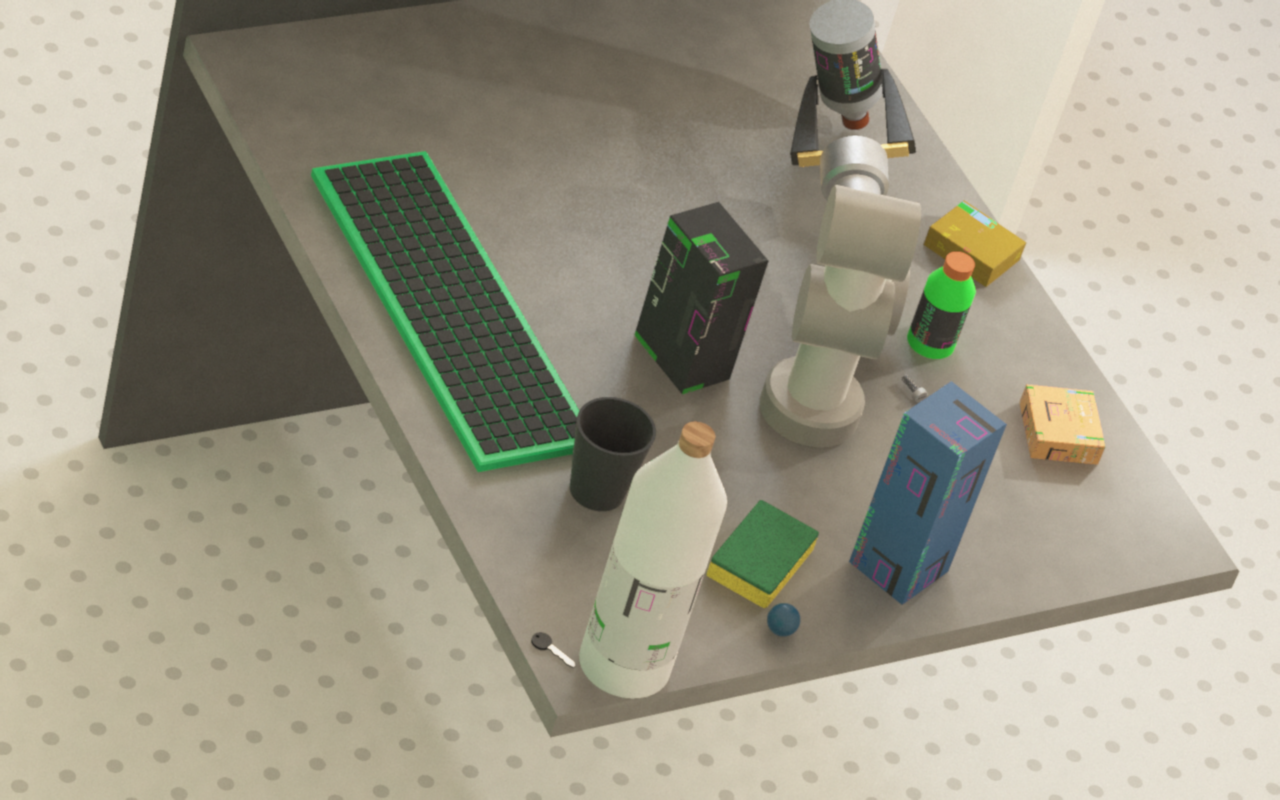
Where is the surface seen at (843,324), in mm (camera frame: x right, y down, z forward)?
(199, -74, 4006)

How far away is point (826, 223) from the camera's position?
13.053 feet

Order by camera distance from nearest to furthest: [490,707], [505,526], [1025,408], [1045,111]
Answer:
[505,526]
[1025,408]
[490,707]
[1045,111]

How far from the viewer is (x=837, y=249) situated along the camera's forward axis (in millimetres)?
3949

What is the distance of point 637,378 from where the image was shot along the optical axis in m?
4.12

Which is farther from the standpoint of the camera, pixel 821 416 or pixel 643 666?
pixel 821 416

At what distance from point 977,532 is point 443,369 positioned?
1.822 ft

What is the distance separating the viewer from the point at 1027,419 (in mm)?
4187

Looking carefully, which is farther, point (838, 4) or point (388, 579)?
point (388, 579)

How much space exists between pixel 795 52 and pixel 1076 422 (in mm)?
617

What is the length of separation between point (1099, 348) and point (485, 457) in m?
1.51

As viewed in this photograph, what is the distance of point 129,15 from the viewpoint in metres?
5.33

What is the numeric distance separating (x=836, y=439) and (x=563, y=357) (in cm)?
28.7

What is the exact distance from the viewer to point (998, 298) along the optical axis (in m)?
4.33

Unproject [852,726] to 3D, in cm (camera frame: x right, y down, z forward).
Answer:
(24.5, 37.7, 472.3)

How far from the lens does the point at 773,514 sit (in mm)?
3990

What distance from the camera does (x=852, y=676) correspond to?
4.78 m
